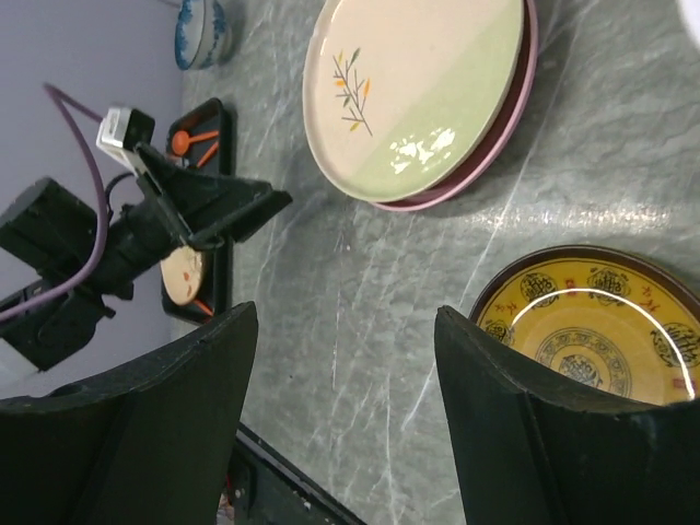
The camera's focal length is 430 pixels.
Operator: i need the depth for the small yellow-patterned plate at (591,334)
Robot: Around 24.5 centimetres.
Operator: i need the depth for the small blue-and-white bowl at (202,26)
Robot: Around 58.4 centimetres.
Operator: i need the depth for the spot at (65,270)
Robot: Around 39.5 centimetres.
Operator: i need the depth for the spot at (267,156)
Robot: Around 55.1 centimetres.
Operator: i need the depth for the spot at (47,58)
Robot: Around 69.4 centimetres.
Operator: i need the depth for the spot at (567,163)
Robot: Around 26.7 centimetres.
